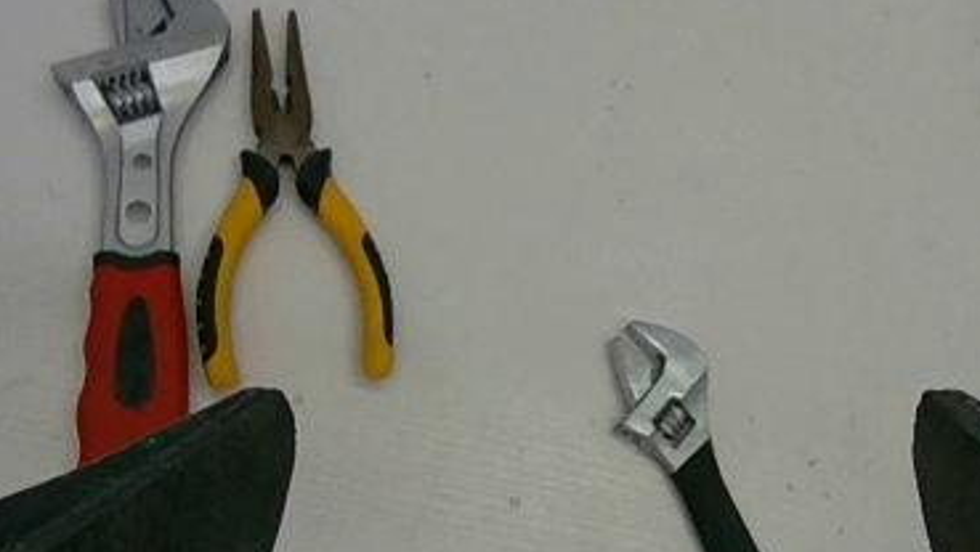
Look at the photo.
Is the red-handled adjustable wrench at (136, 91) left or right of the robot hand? Hmm, left.
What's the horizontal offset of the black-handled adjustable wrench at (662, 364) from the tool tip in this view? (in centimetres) Roughly 1.5 cm to the right.
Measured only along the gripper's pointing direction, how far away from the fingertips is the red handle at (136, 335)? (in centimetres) Roughly 14.0 cm.
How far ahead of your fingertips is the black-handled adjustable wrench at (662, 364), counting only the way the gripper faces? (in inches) About 6.9 in along the axis.
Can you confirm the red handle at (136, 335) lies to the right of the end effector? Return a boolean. False
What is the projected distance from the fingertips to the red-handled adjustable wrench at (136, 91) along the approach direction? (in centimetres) Close to 23.3 cm.
